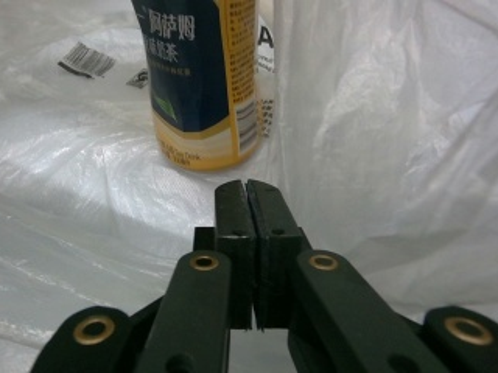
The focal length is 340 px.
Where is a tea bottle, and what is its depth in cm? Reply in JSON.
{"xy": [206, 76], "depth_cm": 14.0}
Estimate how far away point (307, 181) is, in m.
0.175
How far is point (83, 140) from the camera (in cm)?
20.6
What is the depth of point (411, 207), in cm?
16.2
